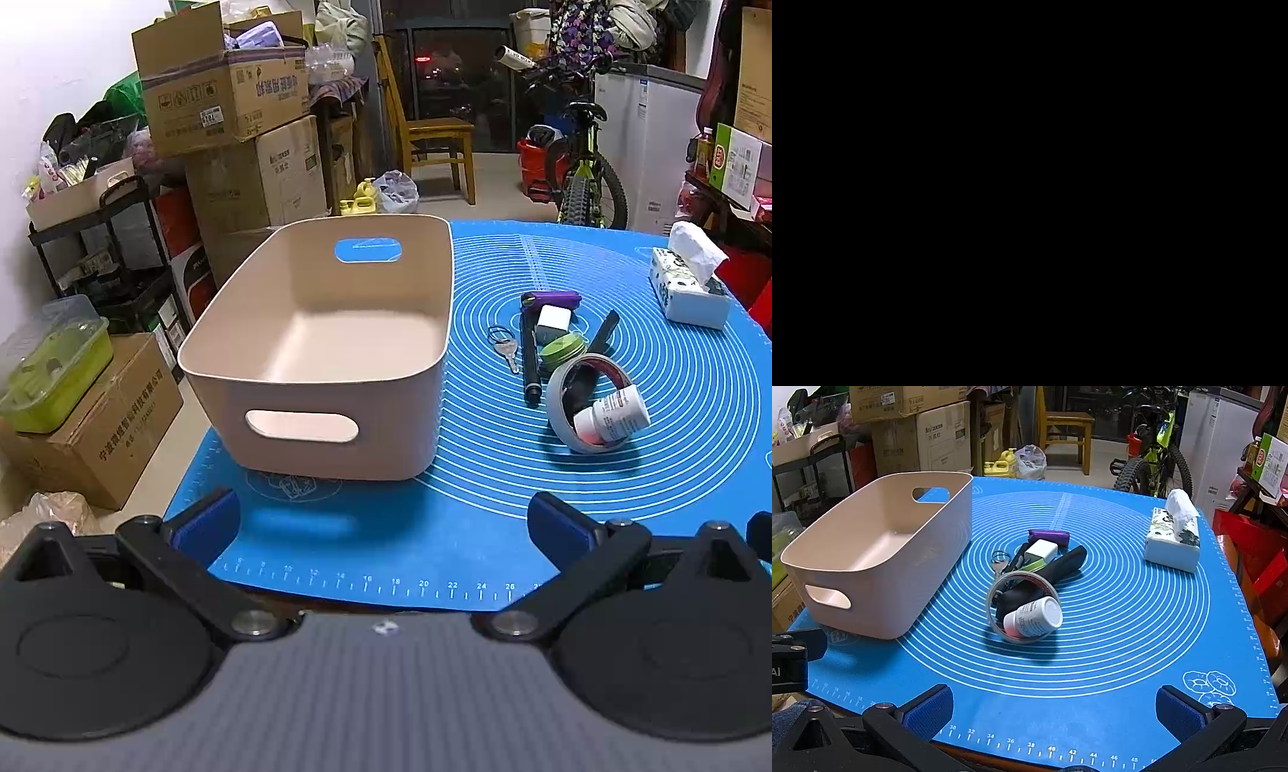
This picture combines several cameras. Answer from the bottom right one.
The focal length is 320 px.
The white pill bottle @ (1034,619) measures 3.9 cm across.
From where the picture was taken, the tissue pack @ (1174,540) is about 48.6 cm away.
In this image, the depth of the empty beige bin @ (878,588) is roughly 29.6 cm.
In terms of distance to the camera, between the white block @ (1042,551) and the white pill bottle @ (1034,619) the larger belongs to the white block.
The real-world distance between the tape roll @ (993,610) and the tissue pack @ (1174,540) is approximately 31.0 cm.
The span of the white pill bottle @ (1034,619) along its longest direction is 6.9 cm.
